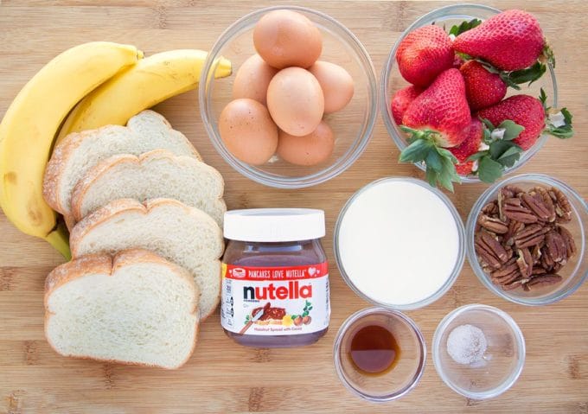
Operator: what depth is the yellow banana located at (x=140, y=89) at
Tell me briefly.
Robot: Maybe 62.8 centimeters.
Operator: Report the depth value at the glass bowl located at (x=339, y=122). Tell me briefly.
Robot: Around 65.3 centimeters.
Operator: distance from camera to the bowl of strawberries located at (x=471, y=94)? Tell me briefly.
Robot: Maybe 58.6 centimeters.
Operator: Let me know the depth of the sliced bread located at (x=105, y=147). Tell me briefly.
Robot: Estimated at 61.9 centimeters.
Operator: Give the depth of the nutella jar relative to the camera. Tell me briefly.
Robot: 60.0 centimeters, roughly.
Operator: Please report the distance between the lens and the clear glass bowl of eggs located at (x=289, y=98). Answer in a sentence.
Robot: The camera is 56.5 centimeters from the clear glass bowl of eggs located at (x=289, y=98).
